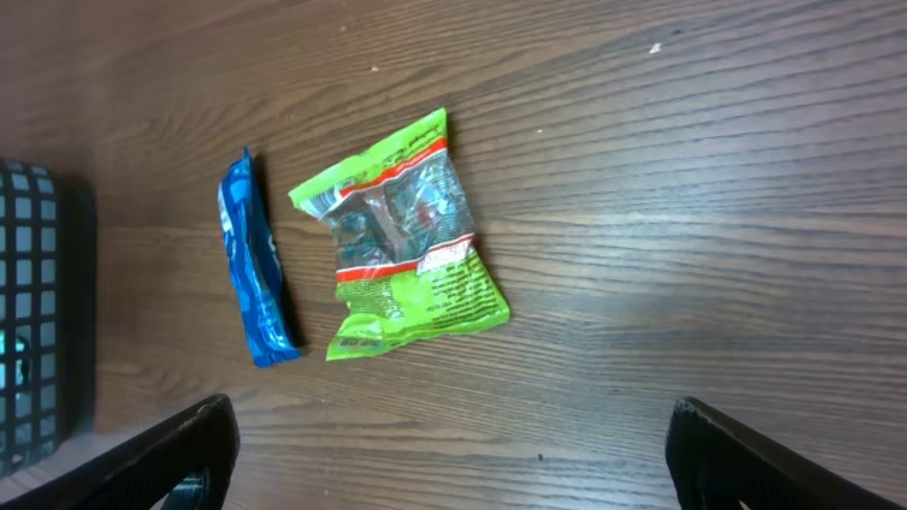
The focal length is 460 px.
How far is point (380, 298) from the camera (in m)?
0.34
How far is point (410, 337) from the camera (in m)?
0.34
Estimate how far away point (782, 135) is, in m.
0.26
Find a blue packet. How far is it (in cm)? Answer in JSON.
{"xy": [257, 276], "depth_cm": 39.9}
